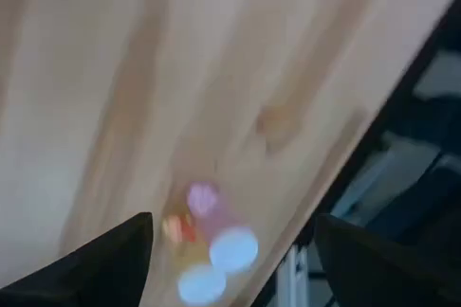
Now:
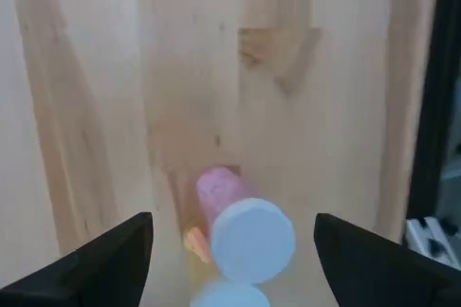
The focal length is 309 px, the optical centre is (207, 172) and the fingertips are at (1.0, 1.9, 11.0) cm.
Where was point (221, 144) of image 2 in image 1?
[218, 169]
